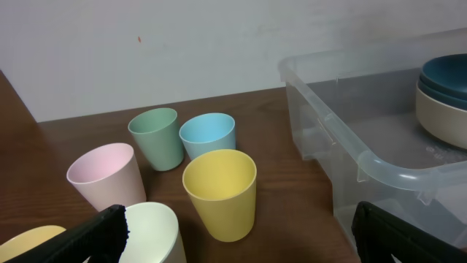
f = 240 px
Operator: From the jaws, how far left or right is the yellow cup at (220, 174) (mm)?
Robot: 18 mm left, approximately.
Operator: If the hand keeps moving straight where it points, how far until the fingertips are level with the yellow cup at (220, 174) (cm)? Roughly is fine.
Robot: About 16 cm.
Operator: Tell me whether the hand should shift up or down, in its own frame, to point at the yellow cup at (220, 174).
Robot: It's down.
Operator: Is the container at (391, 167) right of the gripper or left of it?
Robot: The answer is right.
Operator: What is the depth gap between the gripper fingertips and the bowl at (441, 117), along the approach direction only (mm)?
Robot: Something like 213 mm.
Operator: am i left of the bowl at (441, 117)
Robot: yes
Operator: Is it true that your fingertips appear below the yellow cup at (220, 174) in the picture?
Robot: Yes.
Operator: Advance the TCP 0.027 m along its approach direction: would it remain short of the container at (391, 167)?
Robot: yes
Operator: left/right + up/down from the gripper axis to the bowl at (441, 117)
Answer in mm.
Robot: Go 270 mm right and 46 mm down.
